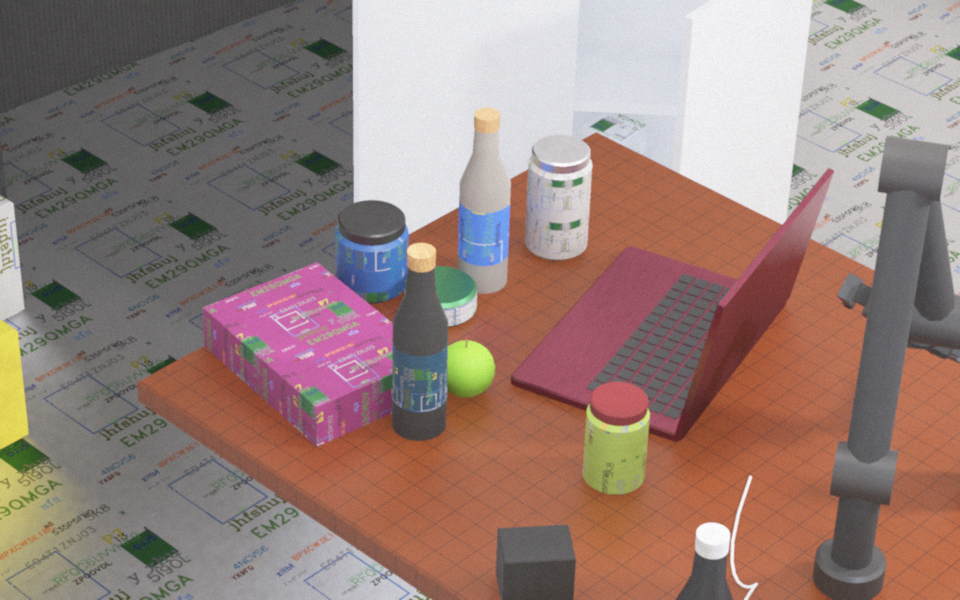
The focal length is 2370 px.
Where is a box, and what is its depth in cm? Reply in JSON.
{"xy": [307, 351], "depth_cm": 263.4}
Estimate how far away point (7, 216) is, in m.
4.029
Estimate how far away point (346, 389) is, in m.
2.579
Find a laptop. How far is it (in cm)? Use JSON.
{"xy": [669, 326], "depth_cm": 276.4}
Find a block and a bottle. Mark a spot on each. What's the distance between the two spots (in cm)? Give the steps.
Block: pixel (535, 563), depth ~ 235.0 cm
Bottle: pixel (484, 208), depth ~ 276.1 cm
Gap in the image plane ~ 37.1 cm
Depth gap = 276.1 - 235.0 = 41.1 cm
Total distance = sqrt(gap in the image plane**2 + depth gap**2) = sqrt(37.1**2 + 41.1**2) = 55.4 cm
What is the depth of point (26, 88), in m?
4.721
